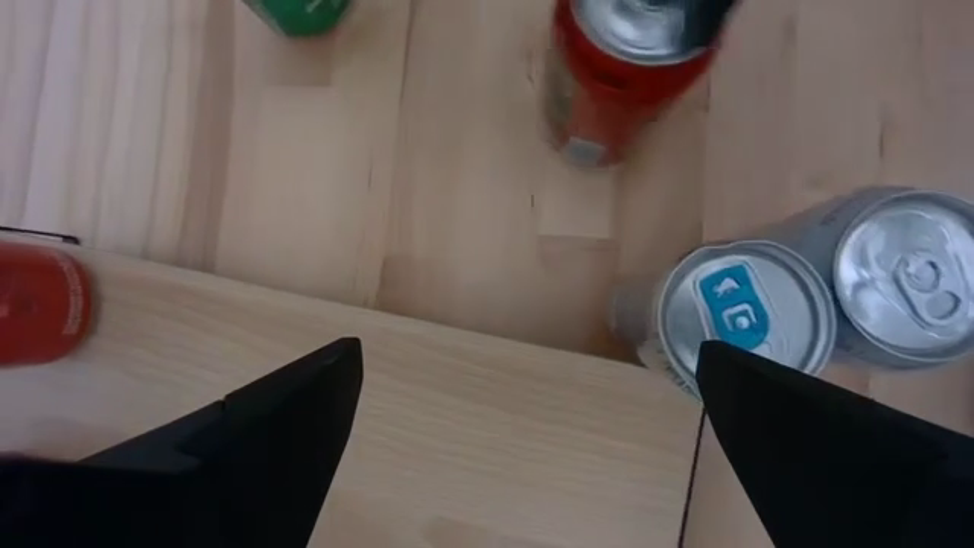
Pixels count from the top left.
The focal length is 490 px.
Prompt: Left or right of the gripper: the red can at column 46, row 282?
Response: Left, as far as I can tell.

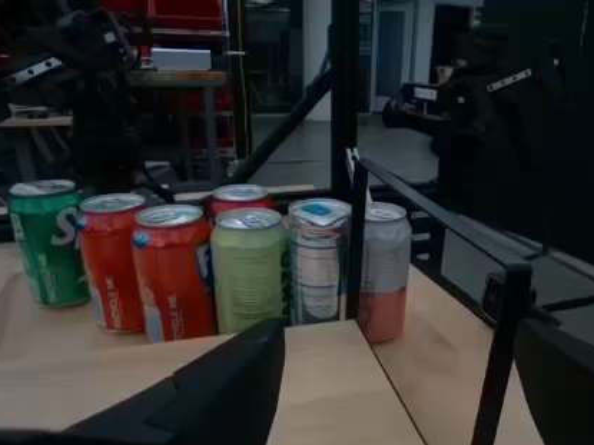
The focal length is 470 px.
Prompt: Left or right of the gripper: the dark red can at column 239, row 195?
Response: Left, as far as I can tell.

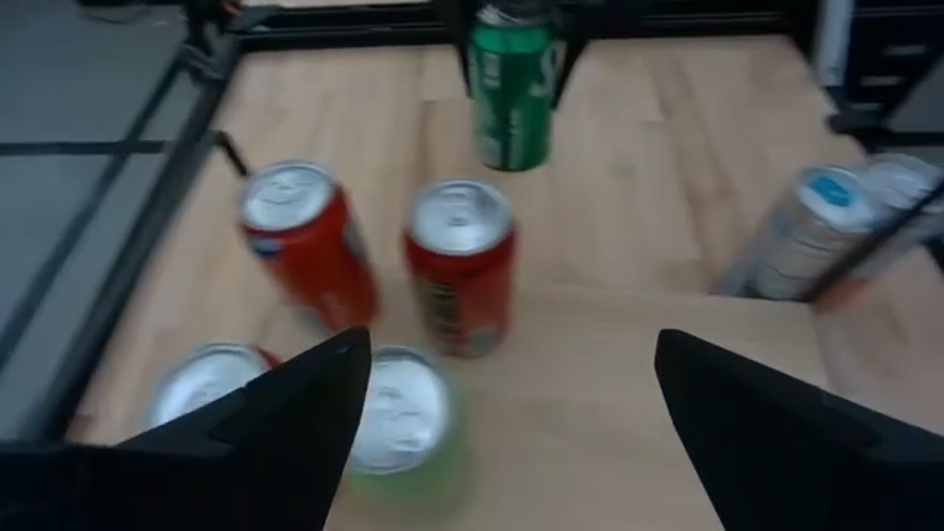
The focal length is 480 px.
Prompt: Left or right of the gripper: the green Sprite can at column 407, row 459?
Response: Left, as far as I can tell.

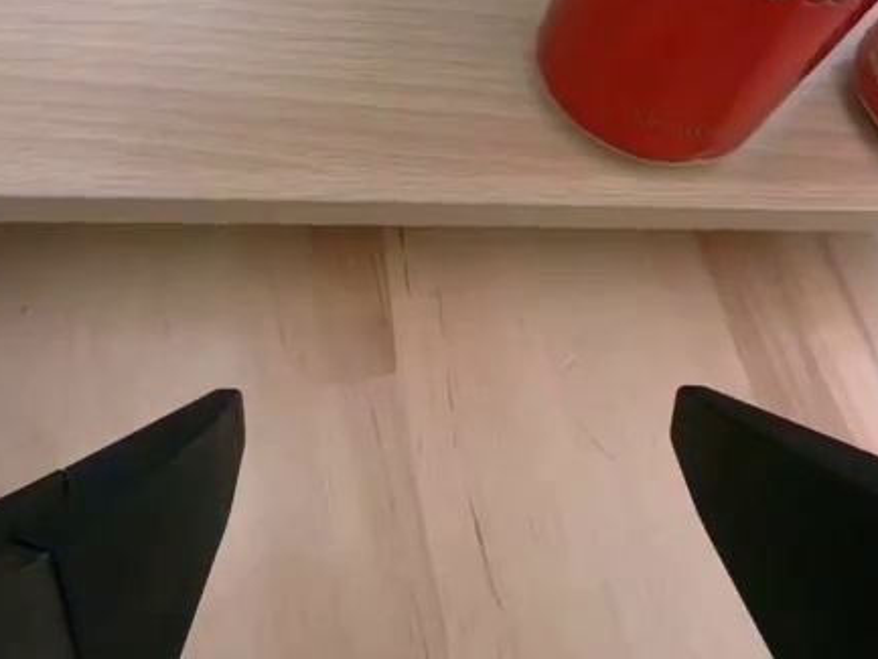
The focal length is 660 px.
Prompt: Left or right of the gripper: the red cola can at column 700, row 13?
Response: Right, as far as I can tell.

